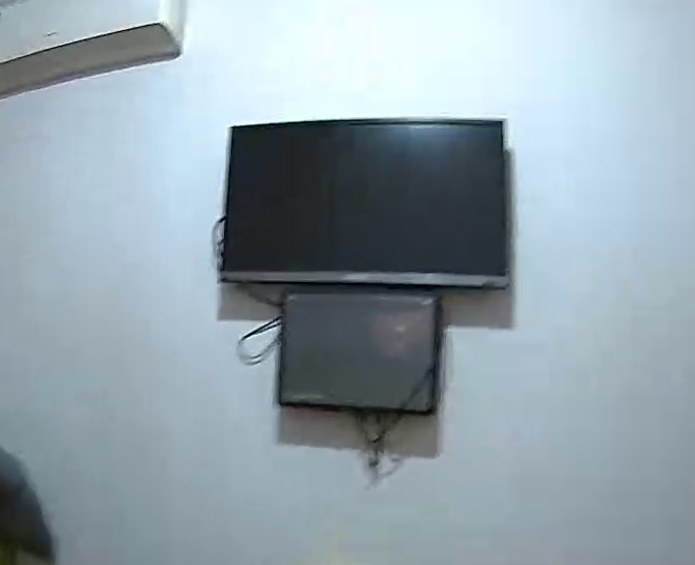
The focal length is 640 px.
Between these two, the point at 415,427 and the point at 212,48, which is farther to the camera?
the point at 212,48

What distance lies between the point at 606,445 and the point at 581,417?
3.77 inches

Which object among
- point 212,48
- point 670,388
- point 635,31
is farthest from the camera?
point 212,48

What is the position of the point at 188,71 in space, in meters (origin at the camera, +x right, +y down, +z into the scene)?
(-0.469, -0.671, 1.871)

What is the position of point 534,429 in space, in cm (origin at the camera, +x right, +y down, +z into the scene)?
(46.4, 34.6, 150.1)

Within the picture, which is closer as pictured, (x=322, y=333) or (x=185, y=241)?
(x=322, y=333)

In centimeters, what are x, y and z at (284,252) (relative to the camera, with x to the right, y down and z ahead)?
(-15.7, -7.7, 162.2)

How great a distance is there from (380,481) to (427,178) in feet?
2.52

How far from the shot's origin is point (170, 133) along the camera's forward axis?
1.84 meters

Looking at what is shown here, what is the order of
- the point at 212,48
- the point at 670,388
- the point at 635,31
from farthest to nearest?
the point at 212,48, the point at 635,31, the point at 670,388

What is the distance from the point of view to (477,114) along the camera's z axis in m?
1.69

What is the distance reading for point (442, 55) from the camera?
5.698 feet

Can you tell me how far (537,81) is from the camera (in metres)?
1.68

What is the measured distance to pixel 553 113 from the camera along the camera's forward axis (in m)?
1.65

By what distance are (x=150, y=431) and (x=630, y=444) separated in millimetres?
1269

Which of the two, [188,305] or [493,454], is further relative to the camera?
[188,305]

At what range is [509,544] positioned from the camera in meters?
1.46

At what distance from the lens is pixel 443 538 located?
4.876 feet

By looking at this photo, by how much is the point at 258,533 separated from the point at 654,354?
3.690ft

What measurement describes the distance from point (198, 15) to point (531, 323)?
4.522 feet

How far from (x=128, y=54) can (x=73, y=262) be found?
2.287 ft

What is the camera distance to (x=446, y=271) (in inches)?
60.84

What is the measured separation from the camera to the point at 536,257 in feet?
5.19
